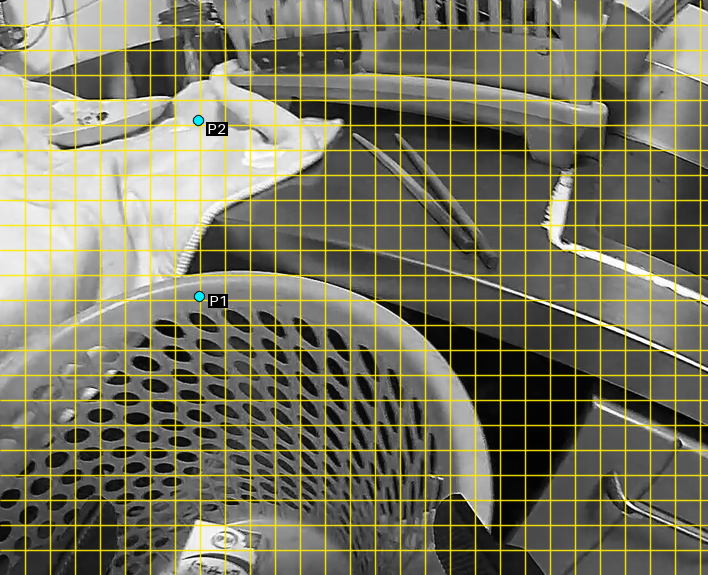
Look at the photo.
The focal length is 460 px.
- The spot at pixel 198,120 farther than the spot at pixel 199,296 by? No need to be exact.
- 252 millimeters.
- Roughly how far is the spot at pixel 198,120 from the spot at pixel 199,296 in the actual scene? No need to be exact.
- 347 millimeters.
